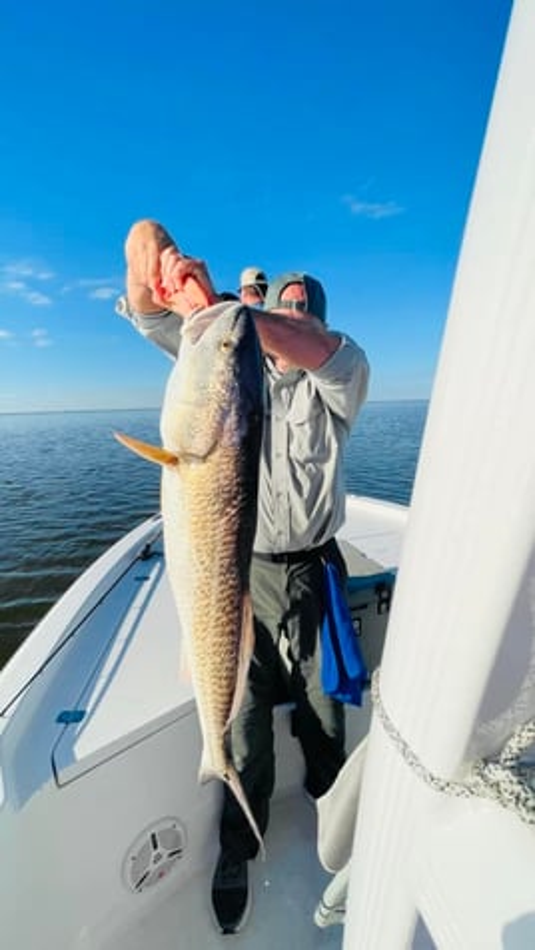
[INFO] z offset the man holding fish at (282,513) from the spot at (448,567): 27 in
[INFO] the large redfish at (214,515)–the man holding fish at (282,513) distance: 20 in
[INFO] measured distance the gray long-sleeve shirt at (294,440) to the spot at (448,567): 28 in
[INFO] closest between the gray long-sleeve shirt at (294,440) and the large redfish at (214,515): the large redfish
